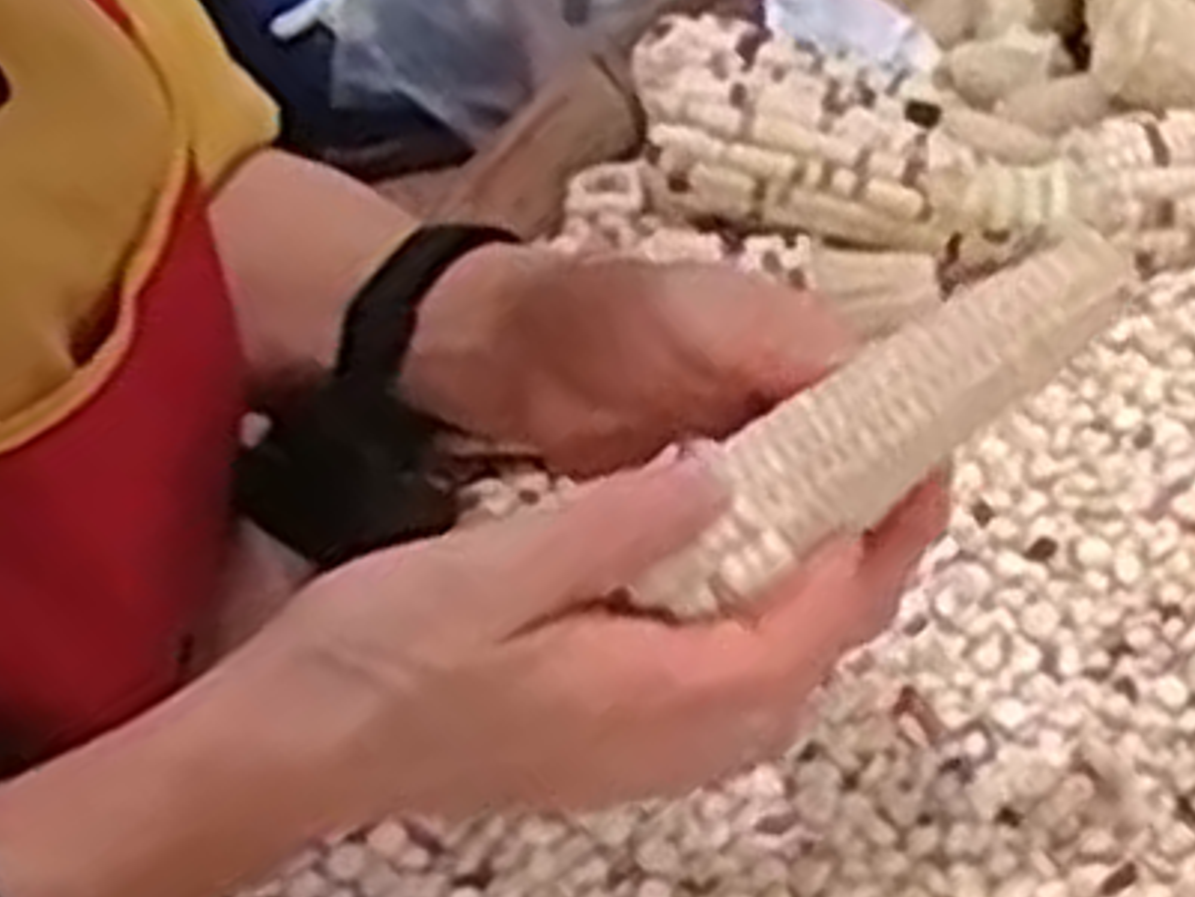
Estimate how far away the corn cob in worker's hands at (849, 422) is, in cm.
47.9
